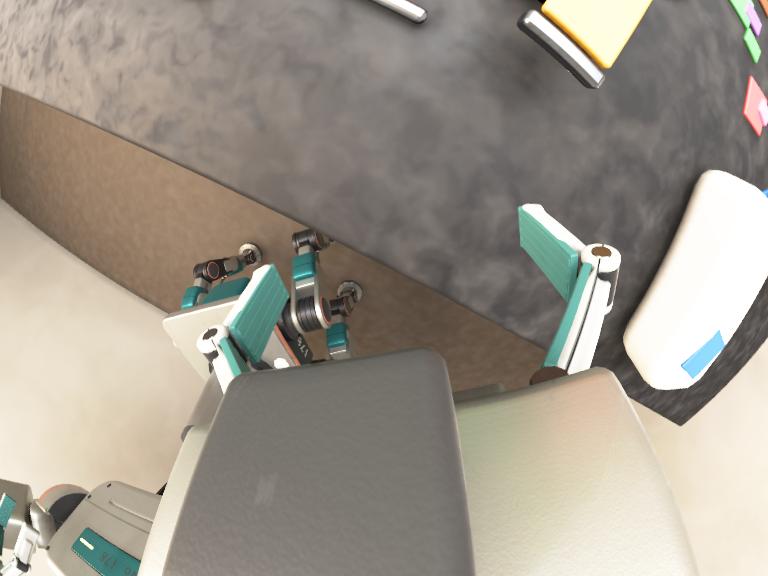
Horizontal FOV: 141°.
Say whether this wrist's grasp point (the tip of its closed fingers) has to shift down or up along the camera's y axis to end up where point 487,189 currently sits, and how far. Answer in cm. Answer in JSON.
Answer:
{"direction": "up", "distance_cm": 7.0}

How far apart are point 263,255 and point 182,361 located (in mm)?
655

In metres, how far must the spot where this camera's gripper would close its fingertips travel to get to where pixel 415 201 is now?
0.12

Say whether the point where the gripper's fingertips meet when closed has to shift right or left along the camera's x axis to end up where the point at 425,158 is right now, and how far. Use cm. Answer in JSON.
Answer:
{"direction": "right", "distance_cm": 2.9}

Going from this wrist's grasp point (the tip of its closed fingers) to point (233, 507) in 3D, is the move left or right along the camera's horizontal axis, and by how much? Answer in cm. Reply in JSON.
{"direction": "left", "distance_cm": 2.2}

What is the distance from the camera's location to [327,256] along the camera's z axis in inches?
44.93

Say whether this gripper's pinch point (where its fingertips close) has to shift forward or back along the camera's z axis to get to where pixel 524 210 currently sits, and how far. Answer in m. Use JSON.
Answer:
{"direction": "back", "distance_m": 0.023}

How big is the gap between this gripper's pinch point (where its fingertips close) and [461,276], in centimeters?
16.1

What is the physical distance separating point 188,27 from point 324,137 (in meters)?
0.18

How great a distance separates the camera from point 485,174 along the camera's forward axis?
0.839 ft

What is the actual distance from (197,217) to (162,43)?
101.5 cm

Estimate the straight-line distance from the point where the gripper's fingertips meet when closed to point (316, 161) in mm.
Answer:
138

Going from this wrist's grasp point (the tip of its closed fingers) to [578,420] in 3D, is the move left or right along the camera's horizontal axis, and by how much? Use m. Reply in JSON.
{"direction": "right", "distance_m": 0.025}

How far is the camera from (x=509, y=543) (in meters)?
0.03

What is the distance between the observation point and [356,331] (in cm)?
134.1

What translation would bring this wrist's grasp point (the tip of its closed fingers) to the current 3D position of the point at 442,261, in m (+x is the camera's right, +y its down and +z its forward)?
(0.051, -0.007, 0.134)

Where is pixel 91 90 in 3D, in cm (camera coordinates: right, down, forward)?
(-32.6, -22.0, 18.7)

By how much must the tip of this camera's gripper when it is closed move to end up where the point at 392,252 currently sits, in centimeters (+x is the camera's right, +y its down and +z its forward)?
(0.2, -1.5, 13.0)

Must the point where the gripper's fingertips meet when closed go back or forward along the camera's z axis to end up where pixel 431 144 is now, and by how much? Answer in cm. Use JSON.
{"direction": "forward", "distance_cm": 7.2}

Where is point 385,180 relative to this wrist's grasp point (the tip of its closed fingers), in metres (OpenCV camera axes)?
(-0.005, -0.074, 0.091)
